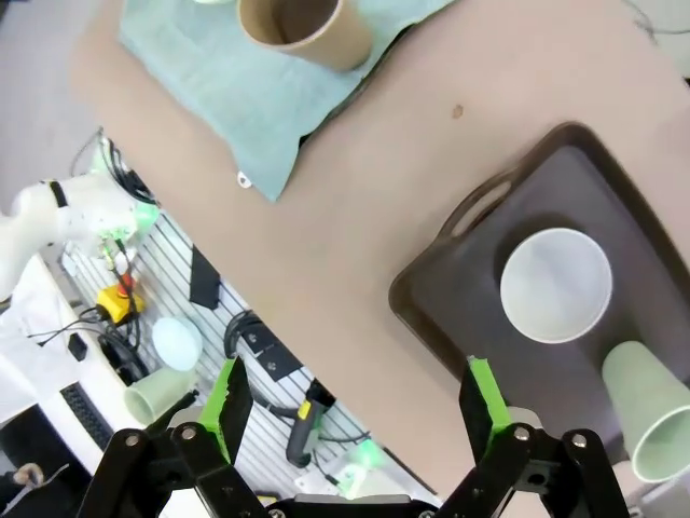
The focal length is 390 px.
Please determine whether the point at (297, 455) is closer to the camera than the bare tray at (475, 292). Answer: no
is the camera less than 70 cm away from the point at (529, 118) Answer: yes
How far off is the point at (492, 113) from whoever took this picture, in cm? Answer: That's 36.9 cm.
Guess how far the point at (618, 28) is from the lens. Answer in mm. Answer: It's about 297 mm away.
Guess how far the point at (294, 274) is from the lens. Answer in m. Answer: About 0.482 m from the camera.
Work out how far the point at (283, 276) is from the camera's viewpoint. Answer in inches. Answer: Close to 19.2 in.
